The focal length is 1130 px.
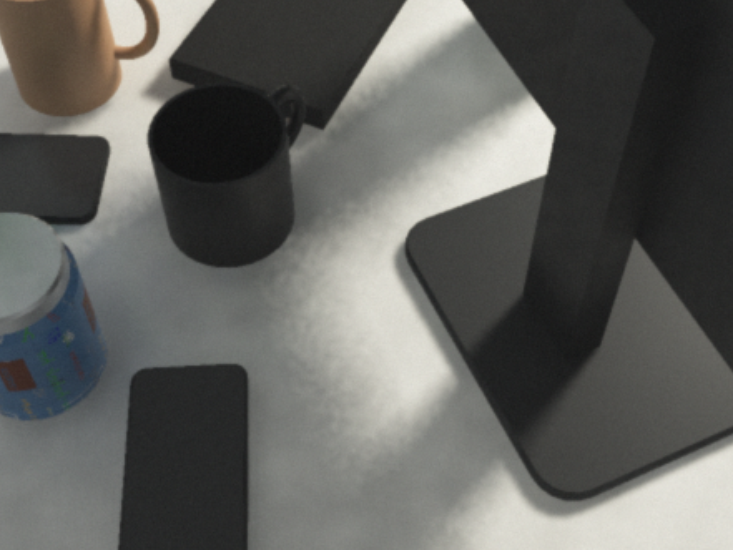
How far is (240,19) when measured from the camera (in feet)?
2.810

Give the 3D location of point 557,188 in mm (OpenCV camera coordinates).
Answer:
(105, -48, 620)

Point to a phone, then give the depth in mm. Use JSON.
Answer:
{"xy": [185, 487], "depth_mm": 653}

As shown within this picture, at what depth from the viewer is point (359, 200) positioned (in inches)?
30.85

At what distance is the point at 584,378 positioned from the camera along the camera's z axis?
691 millimetres

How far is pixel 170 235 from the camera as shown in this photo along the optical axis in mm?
763

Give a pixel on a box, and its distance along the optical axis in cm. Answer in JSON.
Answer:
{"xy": [308, 2], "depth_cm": 86.7}

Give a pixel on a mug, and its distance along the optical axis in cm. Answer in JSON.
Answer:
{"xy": [59, 25], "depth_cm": 76.0}

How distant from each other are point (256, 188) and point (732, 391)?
0.316 meters

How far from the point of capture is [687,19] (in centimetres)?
48.3

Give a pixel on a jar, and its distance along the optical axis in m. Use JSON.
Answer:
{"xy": [17, 314], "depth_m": 0.601}

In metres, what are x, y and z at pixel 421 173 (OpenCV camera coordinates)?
(0.039, -0.072, 0.797)

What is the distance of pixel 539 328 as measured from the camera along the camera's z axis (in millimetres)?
712

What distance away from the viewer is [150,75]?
852mm

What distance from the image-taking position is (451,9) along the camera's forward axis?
35.17 inches
